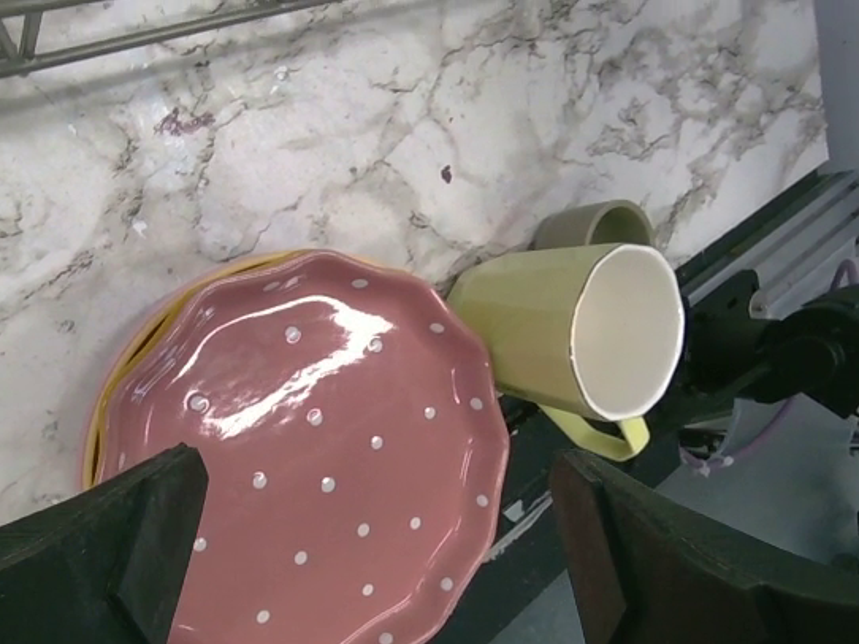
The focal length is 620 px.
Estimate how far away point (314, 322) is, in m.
0.269
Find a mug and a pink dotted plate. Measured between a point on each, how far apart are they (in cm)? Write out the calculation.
Mug: pixel (545, 310), depth ≈ 28.0 cm
Pink dotted plate: pixel (330, 392), depth ≈ 27.7 cm
Offset in the image plane ≈ 10.4 cm
Depth offset = 28.0 - 27.7 = 0.3 cm
Straight-line distance = √(offset in the image plane² + depth offset²) = √(10.4² + 0.3²) = 10.4 cm
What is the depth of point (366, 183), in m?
0.328
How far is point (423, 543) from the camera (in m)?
0.317
